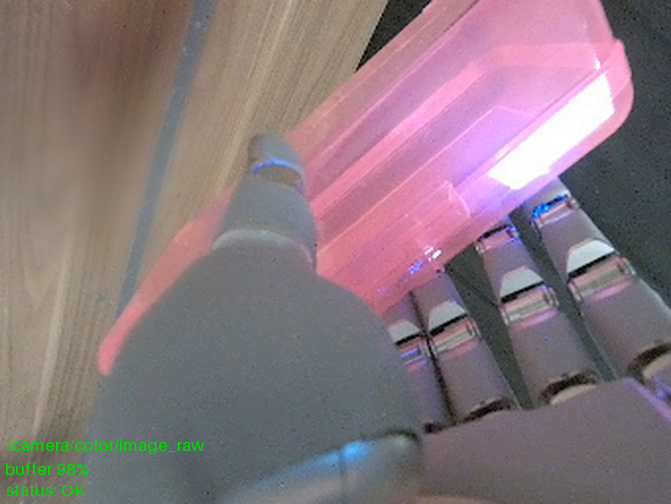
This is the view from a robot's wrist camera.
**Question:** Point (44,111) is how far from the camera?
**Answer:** 35.7 centimetres

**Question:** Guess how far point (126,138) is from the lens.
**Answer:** 42.2 centimetres

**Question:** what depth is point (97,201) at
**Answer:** 44.1 centimetres

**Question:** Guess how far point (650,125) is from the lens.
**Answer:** 54.8 centimetres

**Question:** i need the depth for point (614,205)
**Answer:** 59.2 centimetres

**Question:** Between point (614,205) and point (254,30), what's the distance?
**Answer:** 51.1 centimetres

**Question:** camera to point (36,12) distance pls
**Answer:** 31.5 centimetres

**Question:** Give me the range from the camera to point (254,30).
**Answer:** 45.3 centimetres

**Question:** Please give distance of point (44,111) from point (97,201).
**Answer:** 9.9 centimetres

